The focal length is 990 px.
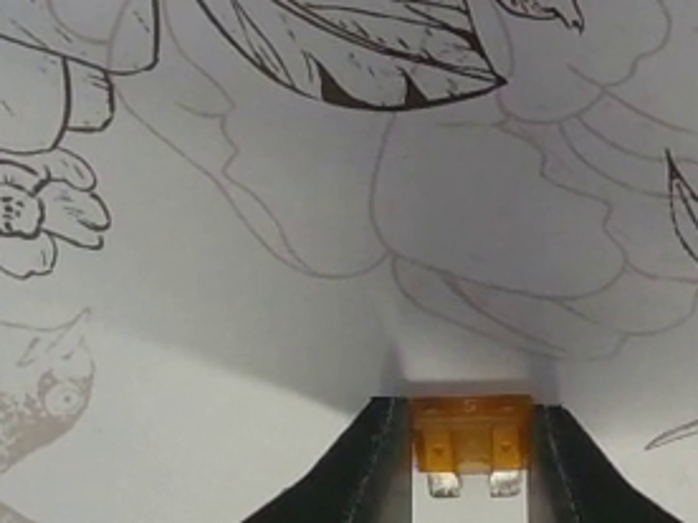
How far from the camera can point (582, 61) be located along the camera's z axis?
0.409ft

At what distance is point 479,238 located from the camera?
138 mm

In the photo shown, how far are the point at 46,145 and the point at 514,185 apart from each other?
2.46 inches

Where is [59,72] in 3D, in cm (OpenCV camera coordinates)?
(-3.6, -2.4, 13.3)

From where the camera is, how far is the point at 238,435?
0.158m

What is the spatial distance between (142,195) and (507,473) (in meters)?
0.070

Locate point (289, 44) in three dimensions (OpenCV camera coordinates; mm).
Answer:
(-7, -27, 128)

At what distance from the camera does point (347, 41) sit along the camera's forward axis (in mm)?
127

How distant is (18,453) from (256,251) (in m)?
0.055

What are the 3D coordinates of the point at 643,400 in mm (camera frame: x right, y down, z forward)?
(45, 21, 147)

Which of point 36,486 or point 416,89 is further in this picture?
point 36,486

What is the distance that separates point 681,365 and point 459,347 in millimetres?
34

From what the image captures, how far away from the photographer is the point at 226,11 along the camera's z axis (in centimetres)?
12.7

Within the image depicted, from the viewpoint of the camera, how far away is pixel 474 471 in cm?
15.5

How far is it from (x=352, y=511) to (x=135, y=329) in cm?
6.3

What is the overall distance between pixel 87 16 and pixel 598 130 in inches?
2.61

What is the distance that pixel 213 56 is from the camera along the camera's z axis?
0.427 ft

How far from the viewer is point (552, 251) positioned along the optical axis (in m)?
0.137

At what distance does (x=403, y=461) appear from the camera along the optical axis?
12.6 cm

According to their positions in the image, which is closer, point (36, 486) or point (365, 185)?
point (365, 185)
